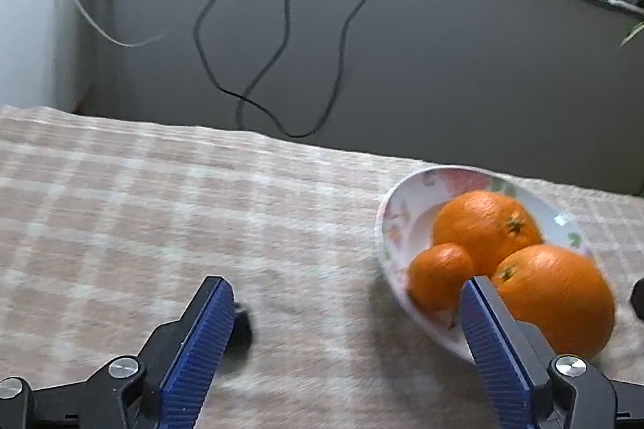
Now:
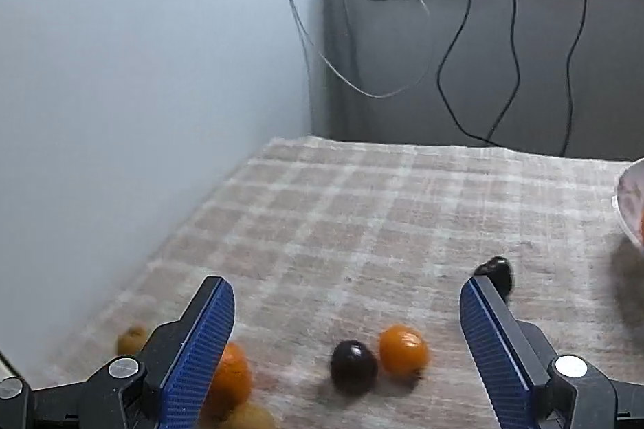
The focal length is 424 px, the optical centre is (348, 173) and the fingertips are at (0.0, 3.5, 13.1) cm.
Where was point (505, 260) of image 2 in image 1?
[244, 296]
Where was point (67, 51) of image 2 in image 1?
out of view
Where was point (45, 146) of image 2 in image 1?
out of view
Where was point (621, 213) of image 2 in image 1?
[384, 241]
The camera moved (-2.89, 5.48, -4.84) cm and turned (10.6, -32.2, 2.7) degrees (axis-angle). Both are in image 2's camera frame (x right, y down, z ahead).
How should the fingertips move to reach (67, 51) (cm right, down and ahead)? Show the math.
Match in image 1: out of view, so can't triangulate
Depth by eye: about 23.4 cm
Right of the camera: about -19.2 cm
Down from the camera: about -8.3 cm
Offset = (right, down, depth) - fingertips = (-19.2, -8.3, 23.4) - (0.0, 3.5, 13.1) = (-19.2, -11.8, 10.3) cm
Would the fingertips close on that exact spot? no
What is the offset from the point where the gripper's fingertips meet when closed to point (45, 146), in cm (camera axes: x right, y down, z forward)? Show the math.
Match in image 1: out of view, so can't triangulate
Depth by eye: about 22.6 cm
Right of the camera: about -19.8 cm
Down from the camera: about -1.8 cm
Offset = (right, down, depth) - fingertips = (-19.8, -1.8, 22.6) - (0.0, 3.5, 13.1) = (-19.8, -5.3, 9.5) cm
Would the fingertips close on that exact spot? no
